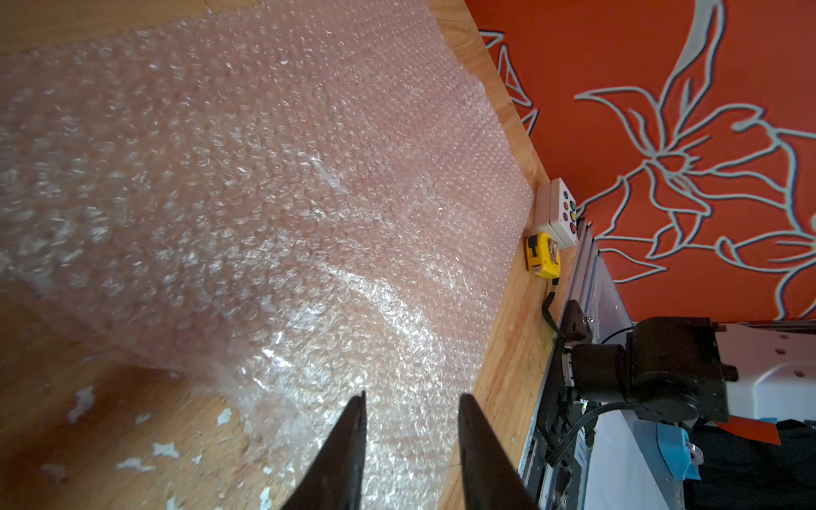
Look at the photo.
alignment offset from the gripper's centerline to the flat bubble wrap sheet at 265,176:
Left by 8.8cm; up by 4.6cm
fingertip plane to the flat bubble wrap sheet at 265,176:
11.1cm
